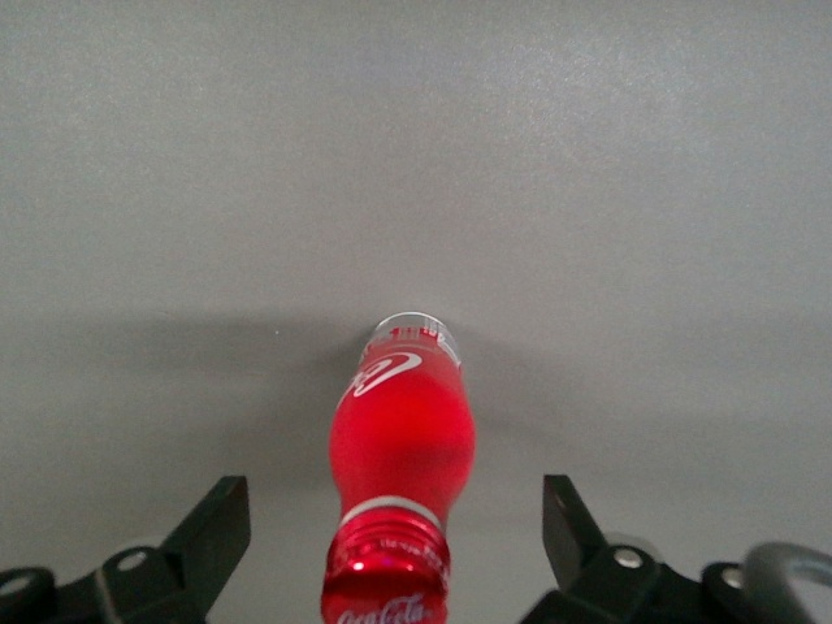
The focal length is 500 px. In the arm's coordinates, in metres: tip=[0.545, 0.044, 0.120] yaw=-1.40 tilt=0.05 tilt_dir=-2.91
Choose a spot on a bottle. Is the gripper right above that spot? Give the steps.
Bottle: at (401, 436)
Going straight down, the gripper lands at: (390, 484)
Offset right in the picture ≈ 0.005 m
Offset up in the picture ≈ 0.015 m
Picture right, in the arm's axes = (cos(yaw), sin(yaw)) = (cos(-1.40), sin(-1.40)) = (0.170, -0.985)
Picture up, in the arm's axes = (-sin(yaw), cos(yaw)) = (0.985, 0.170)
Move = offset right × picture right + offset up × picture up = 0.005 × (0.170, -0.985) + 0.015 × (0.985, 0.170) = (0.016, -0.002) m
Target = tip + move = (0.545, 0.044) + (0.016, -0.002) = (0.561, 0.042) m
Length of the move = √(0.016² + (-0.002)²) = 0.016 m
Lined up (within 0.02 m)? 0.016 < 0.02, so yes
